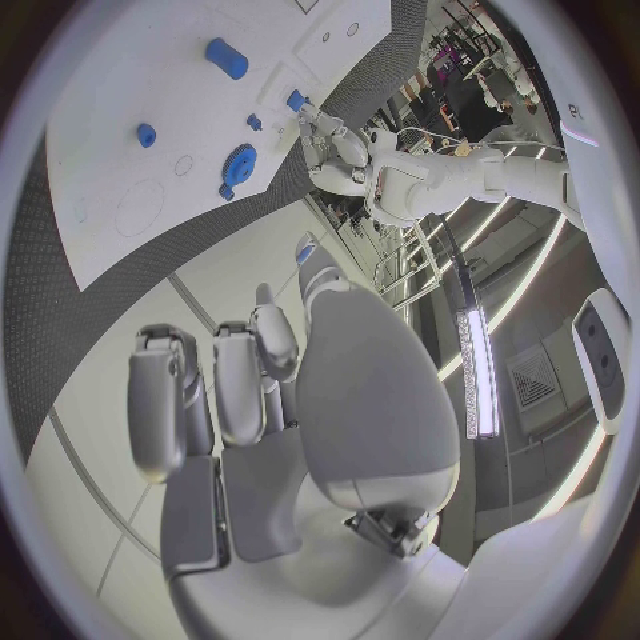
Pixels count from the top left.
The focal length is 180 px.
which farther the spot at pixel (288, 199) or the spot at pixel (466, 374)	The spot at pixel (288, 199)
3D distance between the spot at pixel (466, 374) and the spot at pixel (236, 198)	743 millimetres
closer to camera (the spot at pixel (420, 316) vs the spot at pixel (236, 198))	The spot at pixel (236, 198)
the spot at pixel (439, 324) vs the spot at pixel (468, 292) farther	The spot at pixel (439, 324)
